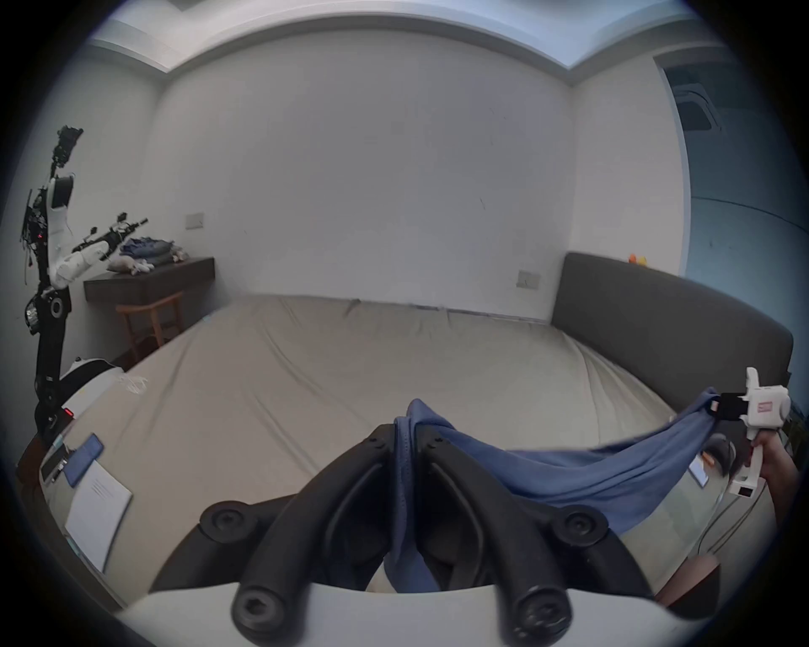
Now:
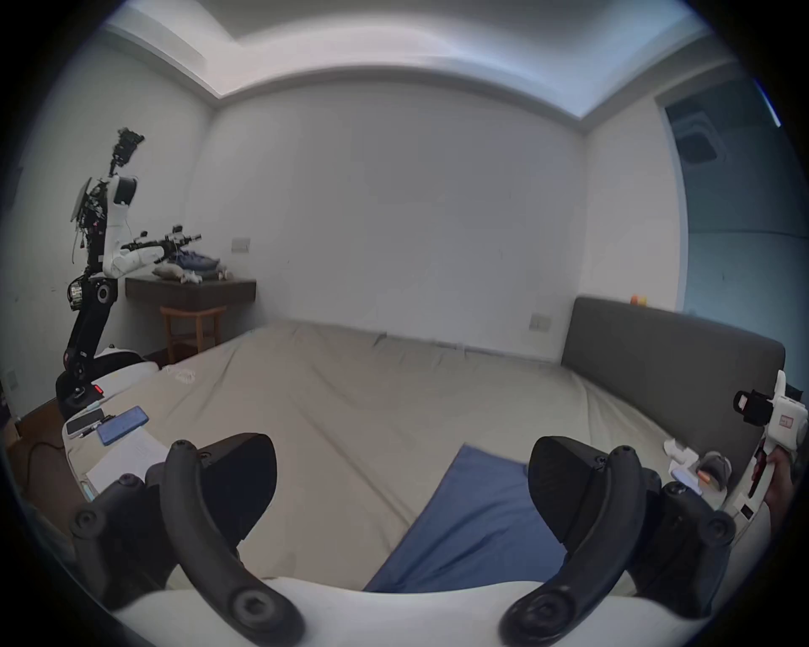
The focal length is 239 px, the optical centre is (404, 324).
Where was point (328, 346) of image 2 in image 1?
[292, 323]
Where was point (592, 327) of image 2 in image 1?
[585, 287]
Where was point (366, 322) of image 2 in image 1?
[336, 289]
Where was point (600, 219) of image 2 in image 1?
[592, 171]
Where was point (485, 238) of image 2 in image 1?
[465, 188]
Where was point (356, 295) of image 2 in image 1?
[322, 260]
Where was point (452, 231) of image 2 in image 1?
[427, 180]
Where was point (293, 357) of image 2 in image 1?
[252, 342]
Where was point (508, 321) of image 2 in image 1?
[493, 279]
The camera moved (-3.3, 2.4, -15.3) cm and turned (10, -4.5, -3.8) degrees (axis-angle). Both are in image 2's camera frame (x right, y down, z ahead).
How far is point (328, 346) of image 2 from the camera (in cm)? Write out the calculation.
Match in image 1: (292, 323)
Lens distortion: too large to triangulate
Depth ≈ 112.7 cm
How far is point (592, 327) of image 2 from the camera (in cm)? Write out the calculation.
Match in image 1: (585, 287)
Lens distortion: too large to triangulate
Depth ≈ 121.4 cm
